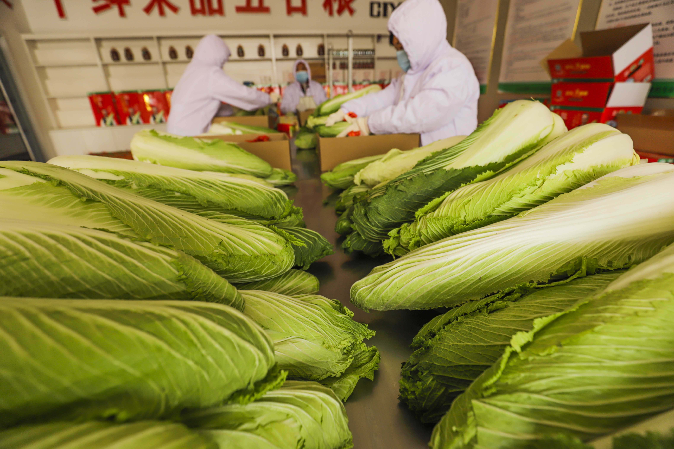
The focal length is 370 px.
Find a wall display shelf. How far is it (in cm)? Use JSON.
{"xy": [172, 56], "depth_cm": 331.4}
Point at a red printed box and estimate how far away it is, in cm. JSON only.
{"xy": [606, 56], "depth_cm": 133.0}
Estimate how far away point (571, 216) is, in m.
0.557
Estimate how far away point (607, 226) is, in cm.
54.6
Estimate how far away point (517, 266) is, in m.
0.570
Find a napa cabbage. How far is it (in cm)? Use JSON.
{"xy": [519, 186], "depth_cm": 61.7}
